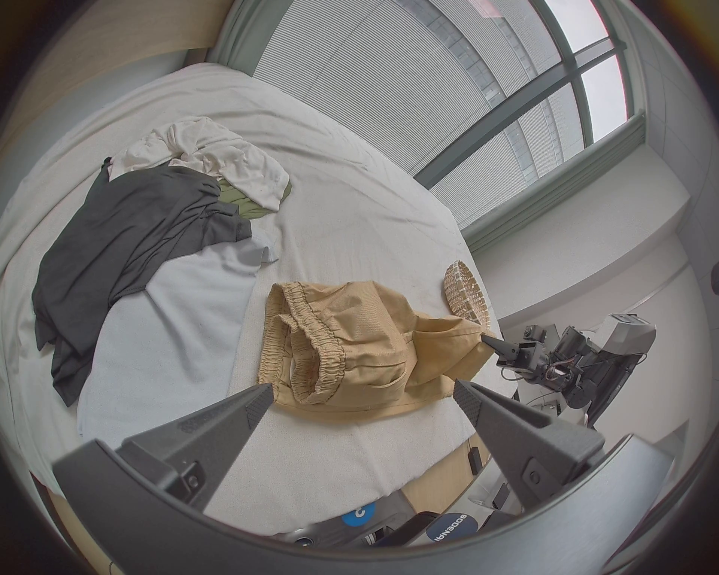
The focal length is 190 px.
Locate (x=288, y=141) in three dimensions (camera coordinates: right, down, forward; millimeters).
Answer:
(-210, -435, 471)

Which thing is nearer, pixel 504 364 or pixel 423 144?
pixel 504 364

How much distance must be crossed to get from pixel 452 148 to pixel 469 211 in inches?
24.38

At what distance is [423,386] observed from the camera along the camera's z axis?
38.1 cm

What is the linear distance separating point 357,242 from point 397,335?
279 millimetres

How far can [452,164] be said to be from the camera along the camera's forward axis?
116.9 centimetres

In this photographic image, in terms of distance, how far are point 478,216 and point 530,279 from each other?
79.8 centimetres

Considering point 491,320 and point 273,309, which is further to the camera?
point 491,320

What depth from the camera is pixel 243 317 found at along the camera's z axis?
0.24m

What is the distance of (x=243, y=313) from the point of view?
0.24 meters

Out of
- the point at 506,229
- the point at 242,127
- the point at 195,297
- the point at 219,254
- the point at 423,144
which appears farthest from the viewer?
the point at 506,229

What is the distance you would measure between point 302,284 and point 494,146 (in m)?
1.65

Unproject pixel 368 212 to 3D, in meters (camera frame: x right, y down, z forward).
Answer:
(0.028, -0.226, 0.561)

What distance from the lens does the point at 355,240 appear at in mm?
466

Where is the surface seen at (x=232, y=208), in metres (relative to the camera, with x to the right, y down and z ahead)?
(-0.205, -0.129, 0.267)

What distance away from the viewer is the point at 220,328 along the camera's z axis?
206 millimetres

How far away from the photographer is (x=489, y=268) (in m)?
1.82

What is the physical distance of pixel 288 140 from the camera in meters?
0.47

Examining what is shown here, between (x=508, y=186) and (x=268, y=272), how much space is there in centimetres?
194.1

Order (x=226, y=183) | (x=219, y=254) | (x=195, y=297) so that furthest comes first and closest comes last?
(x=226, y=183) → (x=219, y=254) → (x=195, y=297)

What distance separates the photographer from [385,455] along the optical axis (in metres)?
0.27

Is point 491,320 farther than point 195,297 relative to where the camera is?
Yes

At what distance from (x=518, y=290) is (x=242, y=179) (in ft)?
7.19
